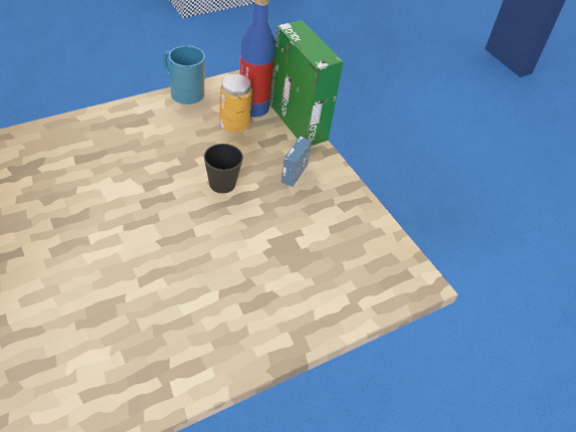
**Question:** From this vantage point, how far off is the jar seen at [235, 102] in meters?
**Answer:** Approximately 1.38 metres.

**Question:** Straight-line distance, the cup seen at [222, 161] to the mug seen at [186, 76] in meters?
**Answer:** Approximately 0.25 metres.

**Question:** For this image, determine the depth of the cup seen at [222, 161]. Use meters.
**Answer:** Approximately 1.33 metres.

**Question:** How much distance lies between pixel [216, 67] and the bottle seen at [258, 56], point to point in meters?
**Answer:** Approximately 1.46 metres.

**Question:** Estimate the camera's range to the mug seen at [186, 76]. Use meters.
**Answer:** Approximately 1.44 metres.

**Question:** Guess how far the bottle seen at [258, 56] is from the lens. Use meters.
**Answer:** Approximately 1.37 metres.

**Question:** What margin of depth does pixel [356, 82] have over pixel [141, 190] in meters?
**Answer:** Approximately 1.48 metres.

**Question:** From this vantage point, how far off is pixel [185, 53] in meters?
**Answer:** Approximately 1.49 metres.

